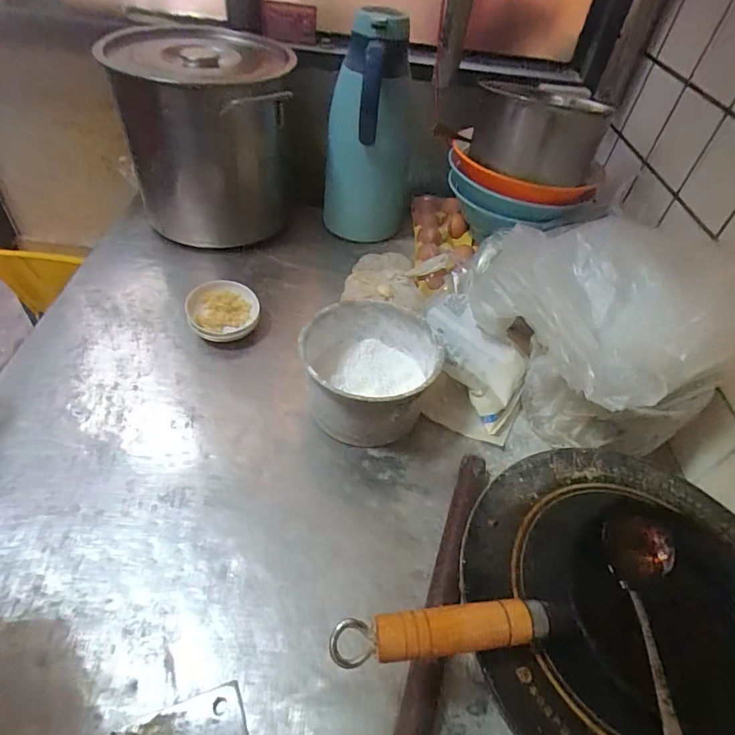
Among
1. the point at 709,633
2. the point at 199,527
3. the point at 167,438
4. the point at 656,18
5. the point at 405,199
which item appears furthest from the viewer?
the point at 405,199

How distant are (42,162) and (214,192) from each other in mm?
386

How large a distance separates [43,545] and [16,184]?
836mm

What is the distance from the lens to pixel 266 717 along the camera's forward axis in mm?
357

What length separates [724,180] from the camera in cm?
52.7

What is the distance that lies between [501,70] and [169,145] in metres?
0.536

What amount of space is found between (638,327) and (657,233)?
0.590ft

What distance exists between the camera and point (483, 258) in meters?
0.668

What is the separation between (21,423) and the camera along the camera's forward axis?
19.84 inches

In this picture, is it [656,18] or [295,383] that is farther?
[656,18]

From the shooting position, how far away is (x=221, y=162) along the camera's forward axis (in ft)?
2.393

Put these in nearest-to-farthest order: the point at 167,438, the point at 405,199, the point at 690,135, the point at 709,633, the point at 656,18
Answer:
the point at 709,633 < the point at 167,438 < the point at 690,135 < the point at 656,18 < the point at 405,199

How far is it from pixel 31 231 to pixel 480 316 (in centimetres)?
98.0

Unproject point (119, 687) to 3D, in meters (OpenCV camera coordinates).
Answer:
(-0.190, 0.246, 0.358)

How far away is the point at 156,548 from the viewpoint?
43.3cm

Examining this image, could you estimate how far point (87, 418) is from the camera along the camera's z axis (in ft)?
1.708

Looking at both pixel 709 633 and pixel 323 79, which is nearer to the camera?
pixel 709 633

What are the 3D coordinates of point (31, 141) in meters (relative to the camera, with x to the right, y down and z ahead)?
(-0.609, -0.410, 0.848)

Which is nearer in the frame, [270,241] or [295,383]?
[295,383]

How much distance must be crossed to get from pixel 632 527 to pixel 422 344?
0.905ft

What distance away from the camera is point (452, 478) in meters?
0.504

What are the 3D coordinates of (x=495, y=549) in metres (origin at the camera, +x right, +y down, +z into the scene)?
(0.106, 0.151, 0.386)

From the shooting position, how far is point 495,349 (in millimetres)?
588
